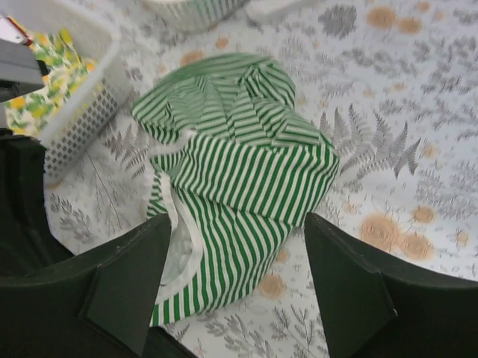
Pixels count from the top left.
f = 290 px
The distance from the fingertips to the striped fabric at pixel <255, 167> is 0.19 m.
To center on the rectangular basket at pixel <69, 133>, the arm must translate left.
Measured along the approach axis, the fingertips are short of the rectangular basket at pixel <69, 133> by 0.22 m.
